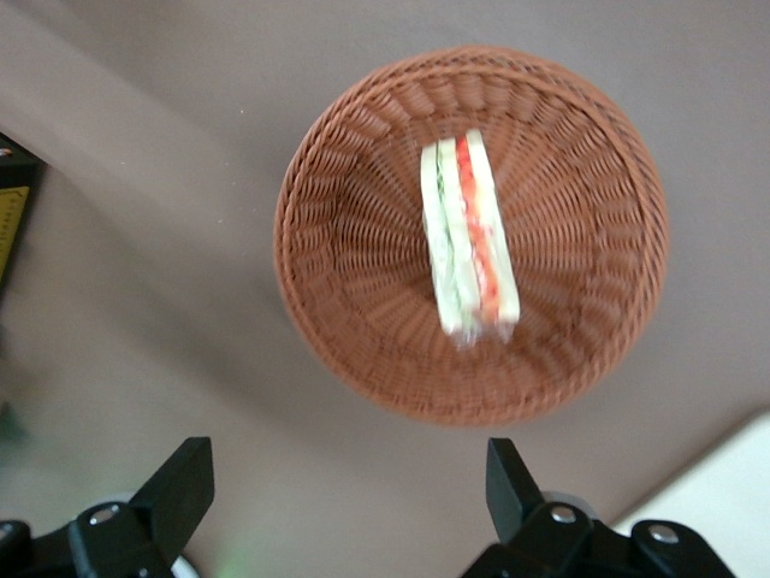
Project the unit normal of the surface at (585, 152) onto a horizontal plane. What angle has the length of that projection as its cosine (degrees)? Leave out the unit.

31

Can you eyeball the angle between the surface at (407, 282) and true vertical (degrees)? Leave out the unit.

84

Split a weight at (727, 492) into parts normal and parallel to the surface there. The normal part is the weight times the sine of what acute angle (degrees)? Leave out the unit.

88

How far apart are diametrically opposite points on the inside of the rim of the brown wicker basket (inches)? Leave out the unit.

10.7

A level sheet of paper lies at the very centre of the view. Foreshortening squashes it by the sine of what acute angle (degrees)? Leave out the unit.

69

